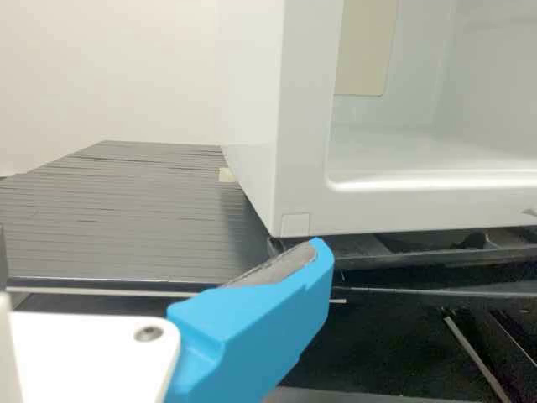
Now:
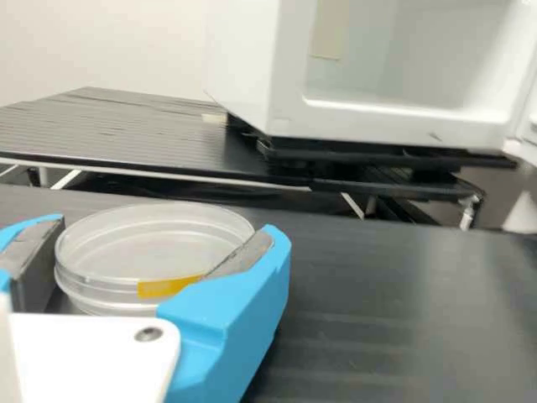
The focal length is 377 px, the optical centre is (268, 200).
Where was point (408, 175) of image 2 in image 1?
[492, 266]
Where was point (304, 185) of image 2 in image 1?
[338, 297]
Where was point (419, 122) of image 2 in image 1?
[507, 196]
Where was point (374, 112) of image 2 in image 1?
[436, 191]
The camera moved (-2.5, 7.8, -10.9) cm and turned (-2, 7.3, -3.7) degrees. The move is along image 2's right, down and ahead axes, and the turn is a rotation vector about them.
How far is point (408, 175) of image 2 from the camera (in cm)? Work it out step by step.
In image 1: (492, 266)
Lens distortion: small
With the camera's turn undone = (492, 266) rotated by (2, -7.3, 3.7) degrees = (426, 261)
Disparity in y = 261 - 175 = 86 px
Pixels from centre = 261 - 200 = 61 px
Depth = (focal length × move down - pixels from centre × move ahead) / disparity = (377 × 7.8 - 61 × (-10.9)) / 86 = (2940.6 - (-664.9)) / 86 = 3605.5 / 86 = 41.9 cm
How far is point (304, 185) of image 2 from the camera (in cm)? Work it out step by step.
In image 1: (338, 297)
Lens distortion: small
With the camera's turn undone = (338, 297) rotated by (2, -7.3, 3.7) degrees = (283, 284)
Disparity in y = 284 - 185 = 99 px
Pixels from centre = 284 - 200 = 84 px
Depth = (focal length × move down - pixels from centre × move ahead) / disparity = (377 × 7.8 - 84 × (-10.9)) / 99 = (2940.6 - (-915.6)) / 99 = 3856.2 / 99 = 39.0 cm
